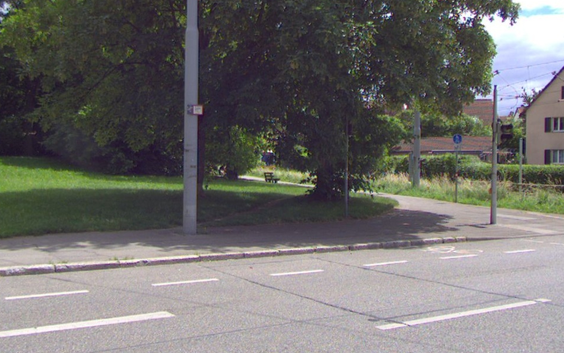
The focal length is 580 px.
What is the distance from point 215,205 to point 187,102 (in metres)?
5.03

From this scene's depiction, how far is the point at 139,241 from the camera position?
10632 mm

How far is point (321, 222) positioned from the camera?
15049 mm

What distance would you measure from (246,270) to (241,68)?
8.48 m

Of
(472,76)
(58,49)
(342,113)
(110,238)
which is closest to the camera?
(110,238)

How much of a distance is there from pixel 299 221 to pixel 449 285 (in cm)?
708

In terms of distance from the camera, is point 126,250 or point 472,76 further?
point 472,76

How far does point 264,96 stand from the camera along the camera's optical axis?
46.0 ft

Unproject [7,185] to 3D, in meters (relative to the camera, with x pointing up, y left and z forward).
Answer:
(-0.30, 9.55, 19.12)

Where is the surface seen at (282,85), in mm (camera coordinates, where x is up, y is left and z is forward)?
(2223, 31, 14857)

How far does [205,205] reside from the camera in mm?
16559

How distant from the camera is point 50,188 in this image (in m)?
19.0

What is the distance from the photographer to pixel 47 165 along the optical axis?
101 ft

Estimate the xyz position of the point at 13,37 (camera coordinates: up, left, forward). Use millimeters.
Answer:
(4239, 8471, 17296)

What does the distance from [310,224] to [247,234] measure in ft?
8.50

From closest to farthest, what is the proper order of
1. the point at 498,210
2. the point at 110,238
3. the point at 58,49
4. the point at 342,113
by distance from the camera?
1. the point at 110,238
2. the point at 58,49
3. the point at 342,113
4. the point at 498,210

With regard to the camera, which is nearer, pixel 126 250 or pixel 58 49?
pixel 126 250

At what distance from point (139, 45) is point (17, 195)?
5.77m

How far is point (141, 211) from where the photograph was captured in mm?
14622

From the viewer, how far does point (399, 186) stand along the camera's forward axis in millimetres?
32482

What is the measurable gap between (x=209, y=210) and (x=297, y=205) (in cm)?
300

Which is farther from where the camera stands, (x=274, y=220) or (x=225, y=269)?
(x=274, y=220)

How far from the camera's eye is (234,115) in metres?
14.9
